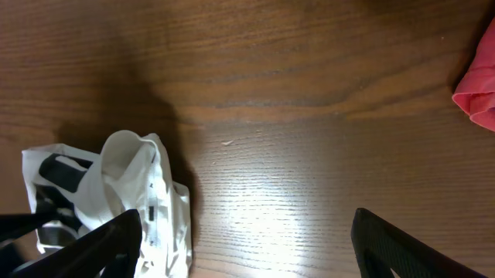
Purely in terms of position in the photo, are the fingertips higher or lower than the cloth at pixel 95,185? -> In the photo, the fingertips appear lower than the cloth at pixel 95,185.
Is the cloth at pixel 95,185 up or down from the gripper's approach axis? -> Shift down.
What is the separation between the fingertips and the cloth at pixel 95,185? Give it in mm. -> 180 mm, roughly.
